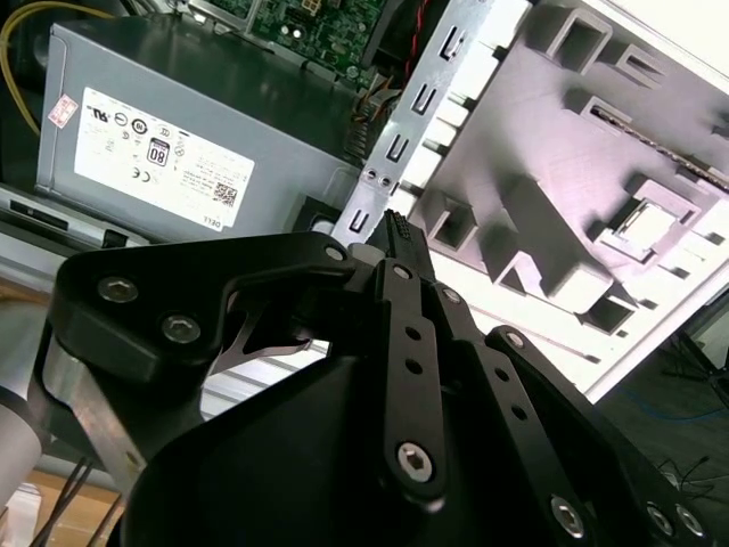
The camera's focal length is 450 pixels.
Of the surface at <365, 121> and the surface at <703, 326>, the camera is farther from the surface at <703, 326>.
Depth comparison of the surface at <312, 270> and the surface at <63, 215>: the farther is the surface at <63, 215>.
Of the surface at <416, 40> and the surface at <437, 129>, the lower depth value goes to the surface at <416, 40>.
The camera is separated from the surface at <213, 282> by 8.9cm.
